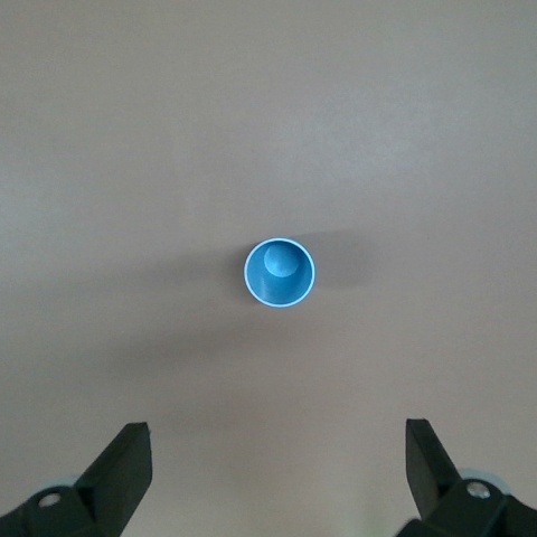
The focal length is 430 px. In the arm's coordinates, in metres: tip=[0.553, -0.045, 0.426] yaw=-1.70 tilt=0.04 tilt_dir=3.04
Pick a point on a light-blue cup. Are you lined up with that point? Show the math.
Light-blue cup: pixel (280, 271)
Where the gripper would land: (295, 266)
Error right in the image ≈ -0.021 m
Error up in the image ≈ -0.007 m
Image right, in the arm's axes = (cos(yaw), sin(yaw)) = (cos(-1.70), sin(-1.70)) = (-0.129, -0.992)
Image up, in the arm's axes = (-sin(yaw), cos(yaw)) = (0.992, -0.129)
Move = error right × image right + error up × image up = -0.021 × (-0.129, -0.992) + (-0.007) × (0.992, -0.129) = (-0.004, 0.022) m
New position = tip + move = (0.553, -0.045) + (-0.004, 0.022) = (0.549, -0.023) m
Distance to move = √((-0.004)² + 0.022²) = 0.022 m
Lined up (within 0.02 m)? 0.022 ≥ 0.02, so no
